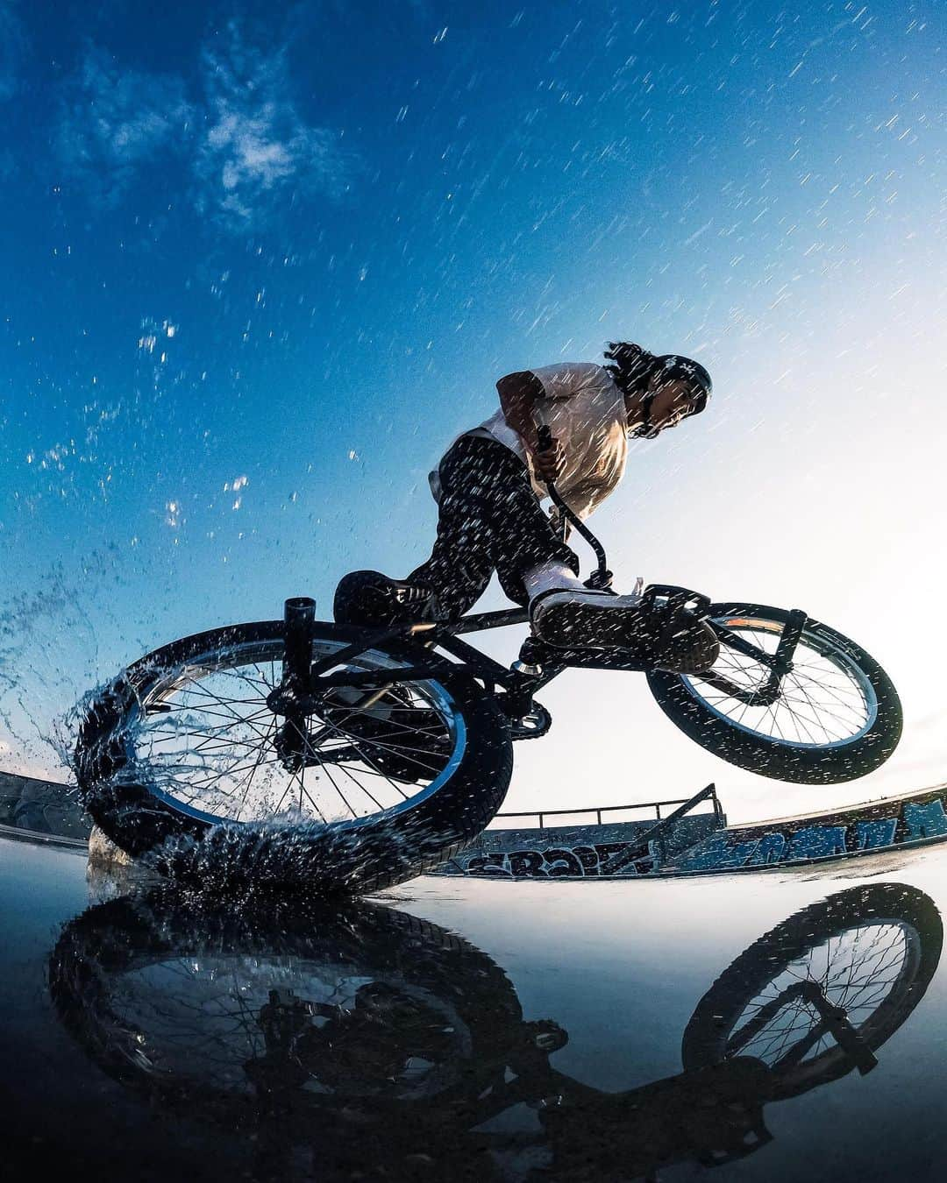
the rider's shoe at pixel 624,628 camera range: 98 cm
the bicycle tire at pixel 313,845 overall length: 50 cm
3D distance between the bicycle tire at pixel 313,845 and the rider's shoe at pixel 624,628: 48 cm
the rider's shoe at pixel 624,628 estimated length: 27 cm
